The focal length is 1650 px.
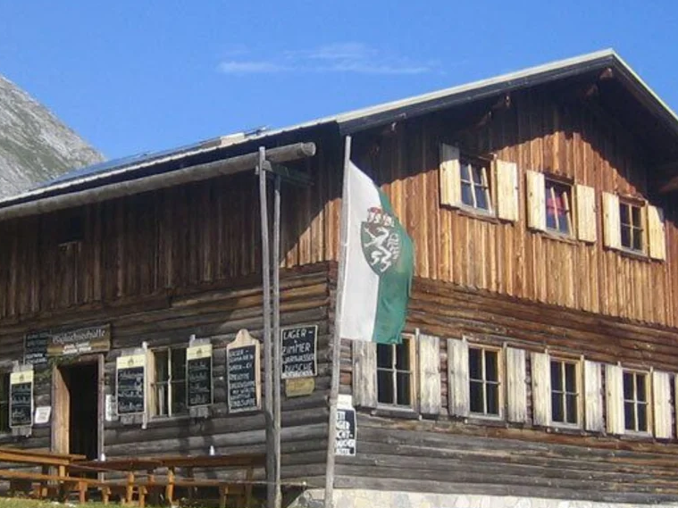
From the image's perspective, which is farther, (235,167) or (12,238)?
(12,238)

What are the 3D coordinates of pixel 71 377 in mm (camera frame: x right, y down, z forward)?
(-4742, 2190, 29089)

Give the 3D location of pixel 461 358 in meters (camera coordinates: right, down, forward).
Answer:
(1.99, 1.70, 26.96)

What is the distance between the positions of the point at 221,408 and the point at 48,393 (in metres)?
4.39

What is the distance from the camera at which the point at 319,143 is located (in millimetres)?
25076

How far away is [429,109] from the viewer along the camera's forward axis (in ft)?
84.7

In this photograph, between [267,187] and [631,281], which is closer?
[267,187]

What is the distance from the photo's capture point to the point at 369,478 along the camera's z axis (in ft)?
82.1

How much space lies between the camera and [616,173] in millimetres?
31759

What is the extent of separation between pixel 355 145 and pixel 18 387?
26.8 feet

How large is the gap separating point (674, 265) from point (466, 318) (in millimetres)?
7542

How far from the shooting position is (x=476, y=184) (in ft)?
92.5

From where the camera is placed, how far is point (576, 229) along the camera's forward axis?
3028cm

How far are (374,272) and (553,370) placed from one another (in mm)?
6123

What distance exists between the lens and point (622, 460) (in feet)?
101

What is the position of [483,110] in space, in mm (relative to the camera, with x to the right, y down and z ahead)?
(2428, -2418, 27917)

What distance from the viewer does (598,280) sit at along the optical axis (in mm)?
30735

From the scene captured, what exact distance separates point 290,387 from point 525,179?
6.70 meters

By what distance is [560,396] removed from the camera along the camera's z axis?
96.7 feet

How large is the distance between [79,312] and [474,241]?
22.6ft
